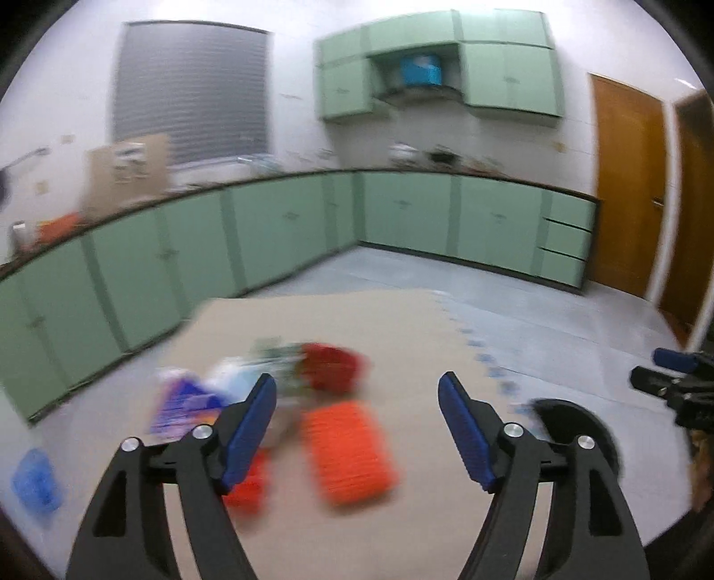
Q: Measure how much further back the surface at (431, 203) is relative to the surface at (163, 381).
A: Approximately 181.0 cm.
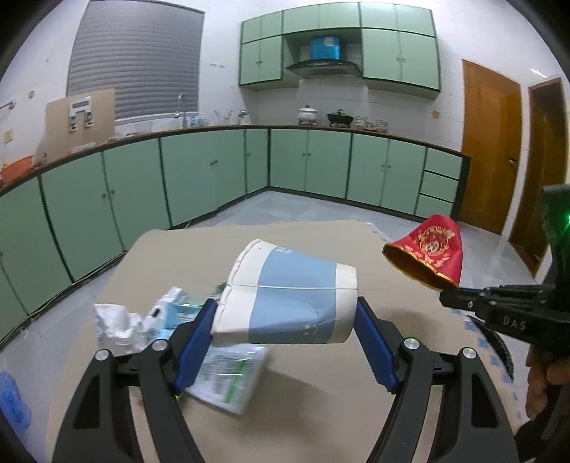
Q: Measure how much further back the surface at (238, 170) is relative to the surface at (304, 239).
A: Approximately 154.1 cm.
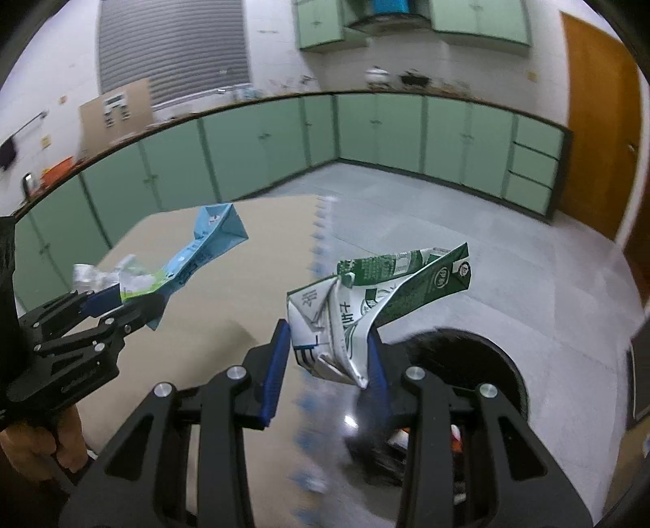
Q: Measure how much further back the surface at (245, 150) is relative to the surface at (367, 329).
A: Approximately 153.5 cm.
